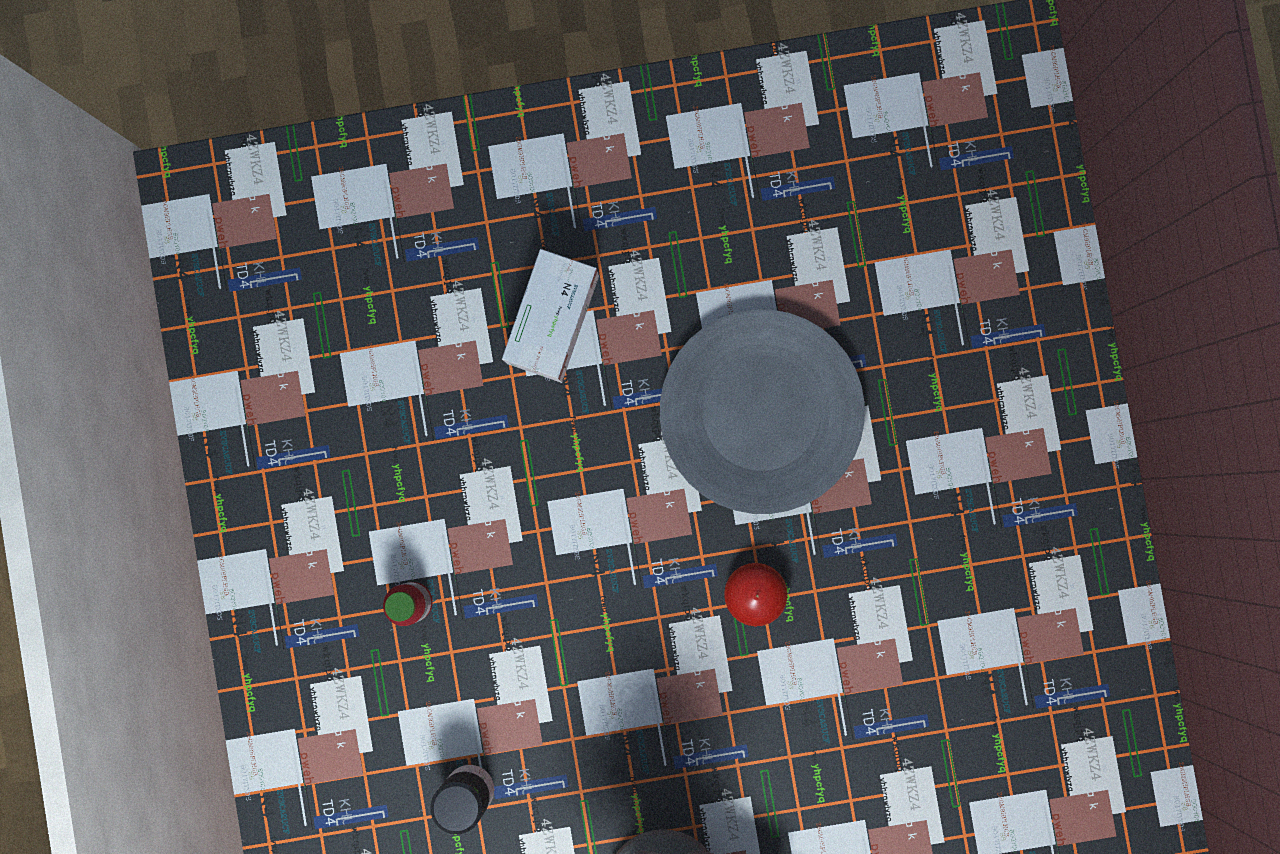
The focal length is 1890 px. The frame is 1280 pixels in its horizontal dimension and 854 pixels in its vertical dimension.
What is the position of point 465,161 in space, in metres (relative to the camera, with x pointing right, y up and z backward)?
(-0.191, 0.291, -2.069)

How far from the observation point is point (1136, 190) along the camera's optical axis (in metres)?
1.867

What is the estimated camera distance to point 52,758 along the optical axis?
1.526 meters

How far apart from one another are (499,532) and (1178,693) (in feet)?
2.470

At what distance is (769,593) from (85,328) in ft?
2.429

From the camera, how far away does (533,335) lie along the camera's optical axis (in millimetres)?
1987

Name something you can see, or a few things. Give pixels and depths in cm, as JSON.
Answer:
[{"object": "plate", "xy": [762, 411], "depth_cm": 204.8}, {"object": "can", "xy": [462, 799], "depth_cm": 190.7}]

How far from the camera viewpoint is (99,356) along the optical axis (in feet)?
5.969

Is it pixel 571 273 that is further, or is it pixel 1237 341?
pixel 571 273

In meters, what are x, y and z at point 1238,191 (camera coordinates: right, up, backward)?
(0.495, 0.195, -1.560)

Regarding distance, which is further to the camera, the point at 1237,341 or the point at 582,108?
the point at 582,108

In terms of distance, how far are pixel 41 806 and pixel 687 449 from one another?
1305mm

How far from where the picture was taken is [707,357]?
2.044 m

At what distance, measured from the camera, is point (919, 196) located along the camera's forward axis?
6.755 ft

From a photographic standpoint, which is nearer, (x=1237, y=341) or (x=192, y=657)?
(x=1237, y=341)

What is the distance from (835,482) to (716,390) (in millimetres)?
163

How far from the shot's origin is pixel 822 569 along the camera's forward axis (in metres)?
2.044

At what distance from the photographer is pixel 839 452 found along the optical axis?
2.032 meters
